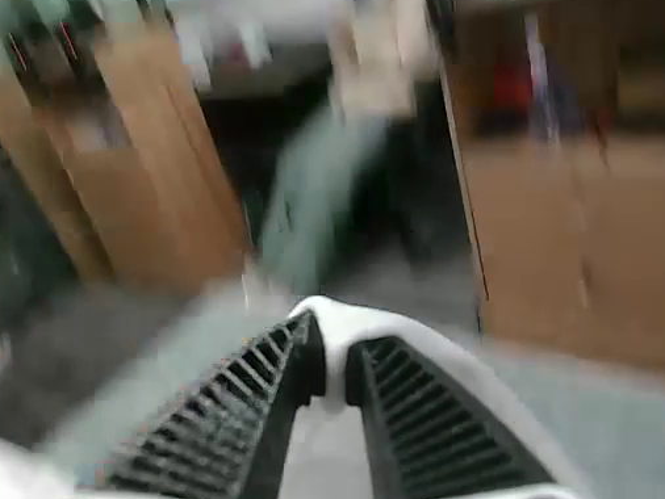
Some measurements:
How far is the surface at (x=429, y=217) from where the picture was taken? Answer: about 7.3 ft
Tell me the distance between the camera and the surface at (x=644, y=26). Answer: about 3.8 ft
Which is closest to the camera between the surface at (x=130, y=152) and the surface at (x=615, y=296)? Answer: the surface at (x=615, y=296)
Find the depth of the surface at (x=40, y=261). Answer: about 8.7 ft
